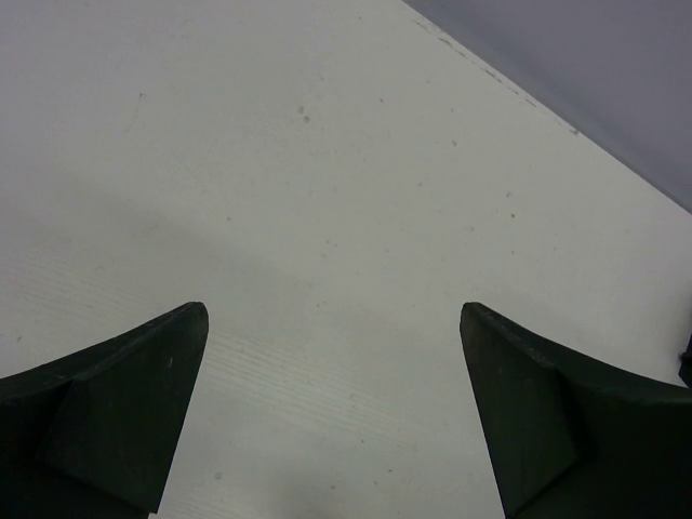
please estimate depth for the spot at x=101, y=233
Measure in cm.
29.4 cm
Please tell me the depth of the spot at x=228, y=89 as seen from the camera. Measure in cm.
37.6 cm
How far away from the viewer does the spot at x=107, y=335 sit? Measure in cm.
27.7 cm
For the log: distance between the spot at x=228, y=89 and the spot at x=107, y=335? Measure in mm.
233 mm
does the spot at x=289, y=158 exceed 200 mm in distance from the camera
yes
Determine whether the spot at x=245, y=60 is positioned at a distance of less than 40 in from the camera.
yes
